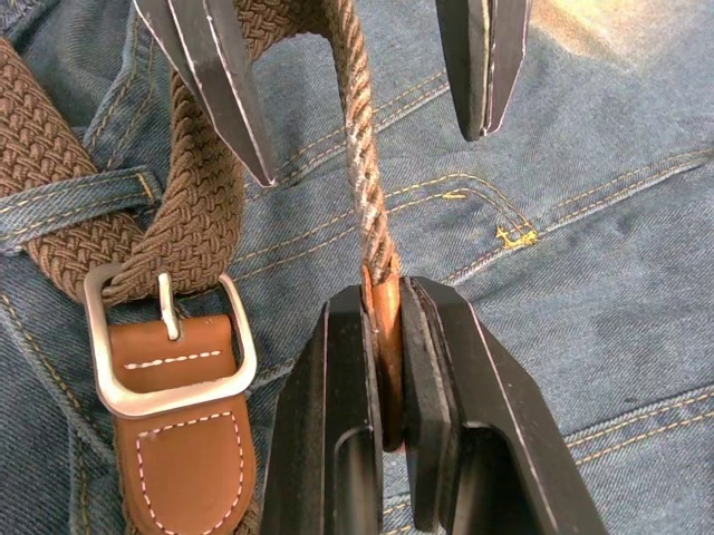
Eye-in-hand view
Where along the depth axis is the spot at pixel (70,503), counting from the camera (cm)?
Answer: 11.1 cm
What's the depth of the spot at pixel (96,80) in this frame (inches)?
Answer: 6.5 in
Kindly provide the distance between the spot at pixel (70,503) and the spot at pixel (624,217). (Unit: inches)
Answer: 8.4 in
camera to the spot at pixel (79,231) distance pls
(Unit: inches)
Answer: 4.9 in
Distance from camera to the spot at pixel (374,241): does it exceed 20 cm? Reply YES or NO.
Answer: NO
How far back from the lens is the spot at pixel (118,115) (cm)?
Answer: 14.3 cm
